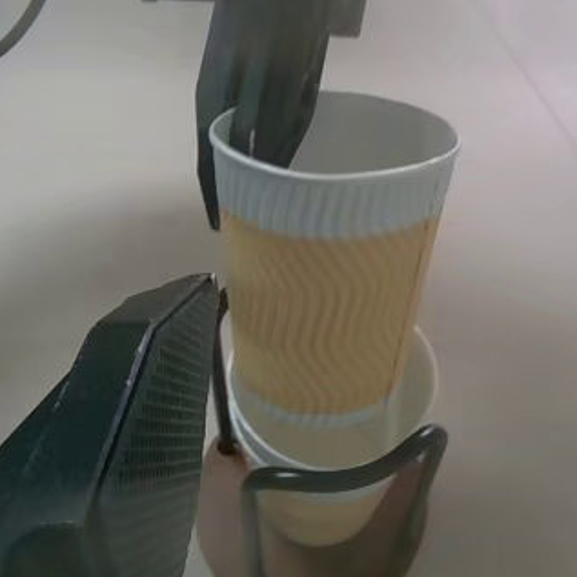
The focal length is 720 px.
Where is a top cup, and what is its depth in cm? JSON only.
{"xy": [328, 237], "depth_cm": 18.1}
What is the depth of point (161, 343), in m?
0.077
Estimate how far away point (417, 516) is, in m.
0.315
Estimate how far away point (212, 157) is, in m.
0.202
